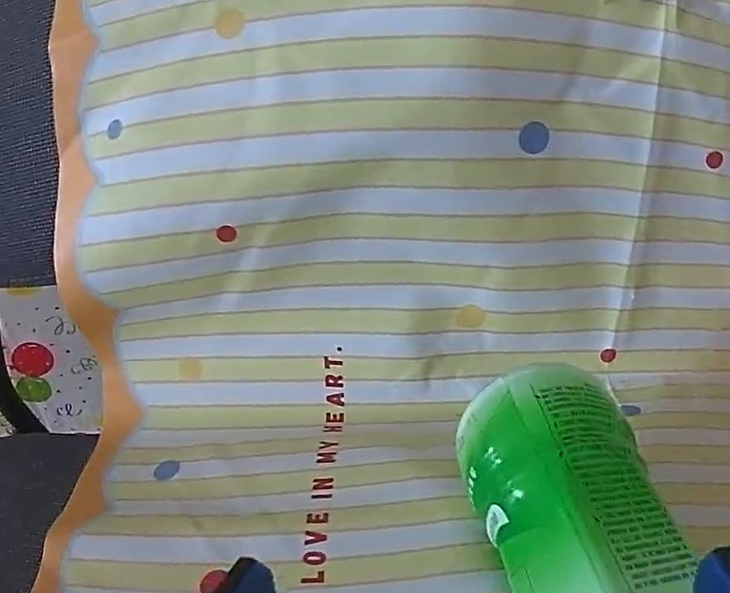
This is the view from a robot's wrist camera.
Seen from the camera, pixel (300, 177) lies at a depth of 25.7 cm.
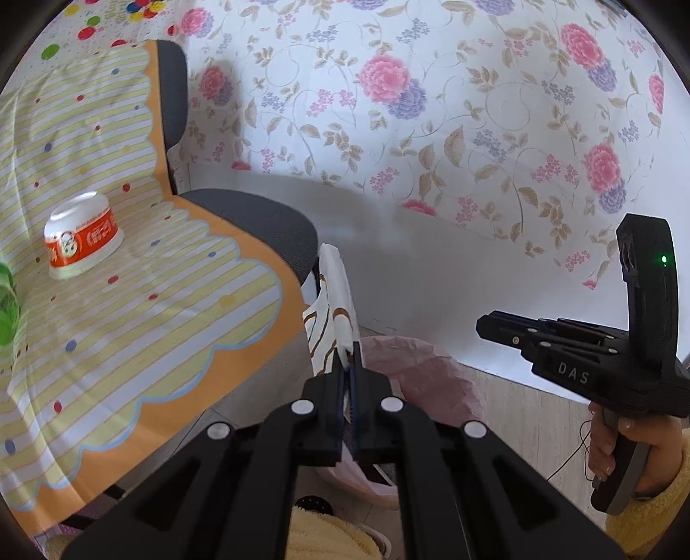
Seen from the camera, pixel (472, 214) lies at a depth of 50.2 cm.
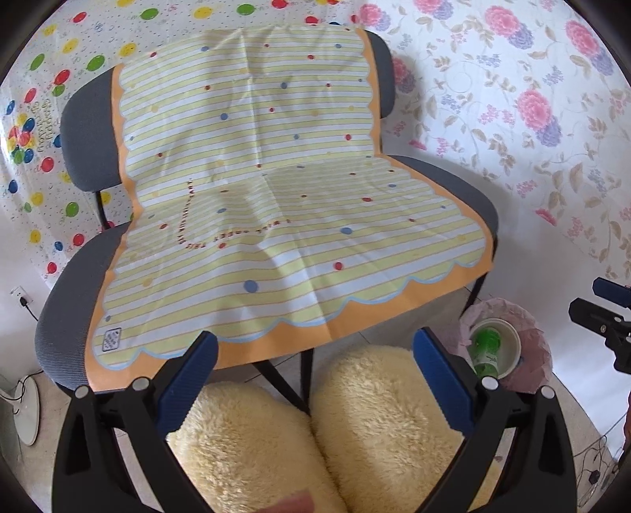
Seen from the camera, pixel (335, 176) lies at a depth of 44.1 cm.
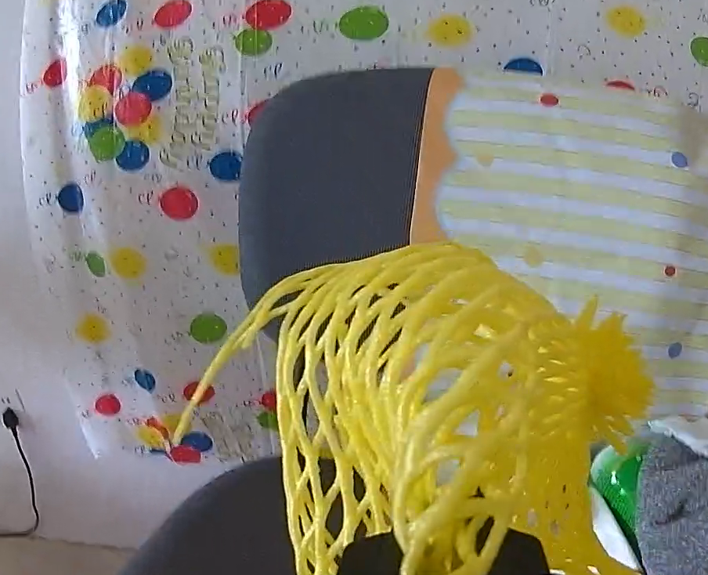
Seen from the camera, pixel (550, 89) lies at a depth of 36.6 cm.
